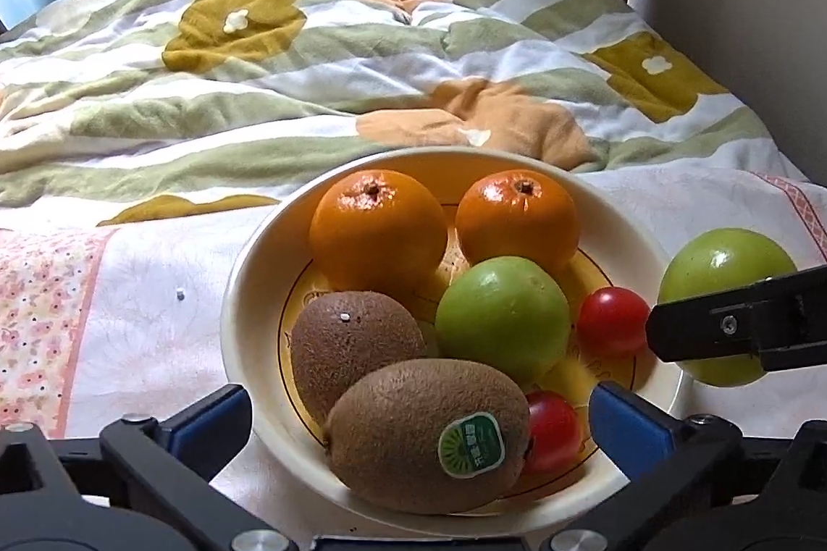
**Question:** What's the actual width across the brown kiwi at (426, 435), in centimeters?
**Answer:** Approx. 6.2 centimeters.

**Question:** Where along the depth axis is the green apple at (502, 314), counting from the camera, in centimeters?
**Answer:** Approx. 19.6 centimeters.

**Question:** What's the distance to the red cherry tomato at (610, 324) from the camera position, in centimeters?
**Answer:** Approx. 21.8 centimeters.

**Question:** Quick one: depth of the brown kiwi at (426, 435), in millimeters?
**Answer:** Approx. 148 millimeters.

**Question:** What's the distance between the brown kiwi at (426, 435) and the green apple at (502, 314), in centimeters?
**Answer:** Approx. 6.3 centimeters.

